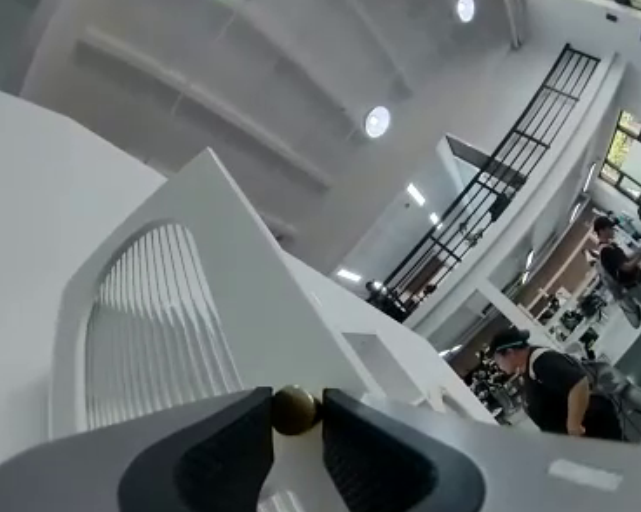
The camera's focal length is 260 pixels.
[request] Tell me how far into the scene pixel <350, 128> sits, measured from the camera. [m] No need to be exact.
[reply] 4.97 meters.
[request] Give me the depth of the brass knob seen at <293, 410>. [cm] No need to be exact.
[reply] 10 centimeters.
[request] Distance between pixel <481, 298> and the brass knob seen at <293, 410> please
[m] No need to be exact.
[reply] 5.27 meters.
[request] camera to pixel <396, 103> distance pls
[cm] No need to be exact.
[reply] 505 centimeters.
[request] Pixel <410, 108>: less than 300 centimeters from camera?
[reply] No.
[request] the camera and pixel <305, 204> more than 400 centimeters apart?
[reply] Yes.
